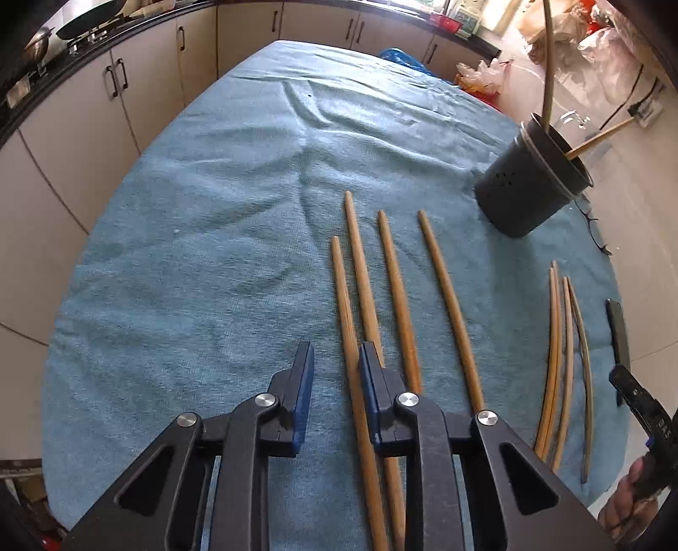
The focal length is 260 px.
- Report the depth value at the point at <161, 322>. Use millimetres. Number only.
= 114
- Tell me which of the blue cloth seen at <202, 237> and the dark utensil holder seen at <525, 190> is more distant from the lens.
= dark utensil holder
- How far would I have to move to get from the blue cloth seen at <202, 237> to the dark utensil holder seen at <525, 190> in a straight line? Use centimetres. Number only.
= 24.0
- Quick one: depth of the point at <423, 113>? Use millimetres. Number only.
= 268
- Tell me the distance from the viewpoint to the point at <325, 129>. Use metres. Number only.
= 0.205
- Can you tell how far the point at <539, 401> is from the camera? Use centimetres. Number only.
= 14.4
